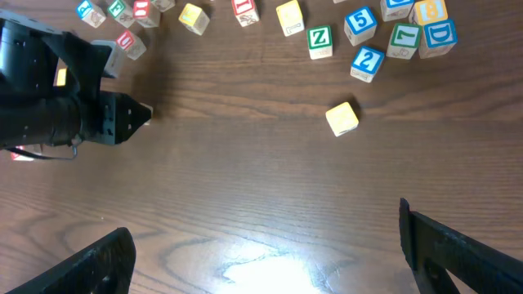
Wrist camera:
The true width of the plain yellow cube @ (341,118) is 0.032 meters.
